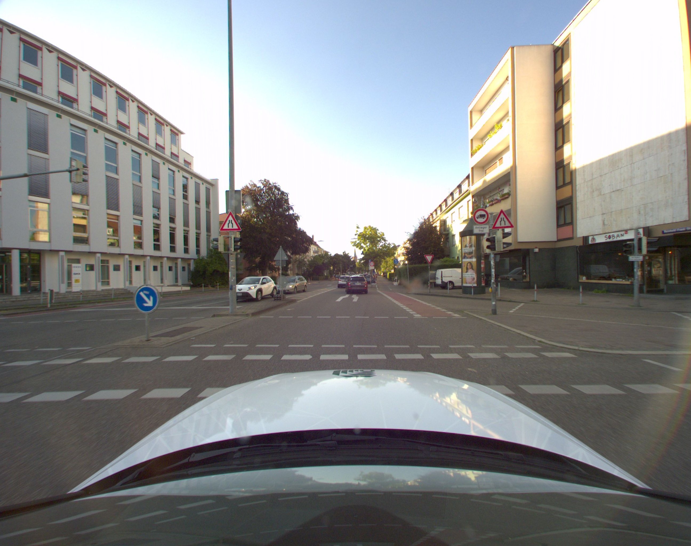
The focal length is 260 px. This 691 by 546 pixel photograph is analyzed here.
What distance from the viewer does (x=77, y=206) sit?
2292 cm

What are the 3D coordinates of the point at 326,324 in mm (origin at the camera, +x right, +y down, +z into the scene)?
(-760, 1631, 8090)

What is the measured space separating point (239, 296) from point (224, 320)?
645 centimetres

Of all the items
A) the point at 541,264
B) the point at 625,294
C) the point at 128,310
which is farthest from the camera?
the point at 541,264

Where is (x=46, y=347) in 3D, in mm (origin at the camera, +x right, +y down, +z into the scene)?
(-7003, 1722, 5962)

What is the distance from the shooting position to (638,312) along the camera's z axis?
10.2 m

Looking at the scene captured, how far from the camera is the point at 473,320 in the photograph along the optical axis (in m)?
8.67

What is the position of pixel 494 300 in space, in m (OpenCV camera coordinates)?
(8.57, 1.70, 15.36)

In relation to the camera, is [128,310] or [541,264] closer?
[128,310]

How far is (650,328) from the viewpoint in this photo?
695 centimetres

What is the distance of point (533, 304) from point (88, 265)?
119 feet

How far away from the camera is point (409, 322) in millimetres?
8367

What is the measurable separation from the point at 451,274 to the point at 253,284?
632 inches

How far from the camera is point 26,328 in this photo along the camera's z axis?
861 cm

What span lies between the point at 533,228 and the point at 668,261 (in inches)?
266

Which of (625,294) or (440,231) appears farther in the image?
(440,231)

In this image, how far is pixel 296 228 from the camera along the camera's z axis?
42350 millimetres

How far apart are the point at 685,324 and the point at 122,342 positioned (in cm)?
1529

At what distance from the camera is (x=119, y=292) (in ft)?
84.5

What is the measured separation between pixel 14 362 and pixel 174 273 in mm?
34714

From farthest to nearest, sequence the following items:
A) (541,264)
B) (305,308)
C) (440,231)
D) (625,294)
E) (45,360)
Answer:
1. (440,231)
2. (541,264)
3. (625,294)
4. (305,308)
5. (45,360)

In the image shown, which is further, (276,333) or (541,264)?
(541,264)

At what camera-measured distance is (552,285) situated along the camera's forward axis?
19.2 metres
